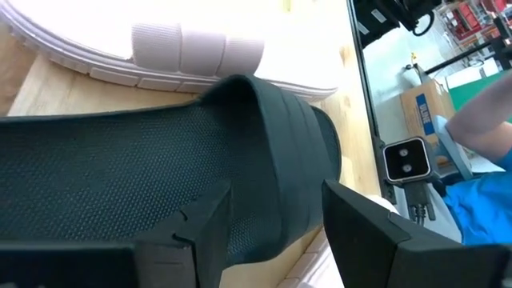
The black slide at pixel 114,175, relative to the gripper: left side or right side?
Left
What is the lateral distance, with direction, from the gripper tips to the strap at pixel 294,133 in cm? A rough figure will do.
Right 1cm
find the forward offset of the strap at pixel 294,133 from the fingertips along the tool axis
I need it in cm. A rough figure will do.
4cm
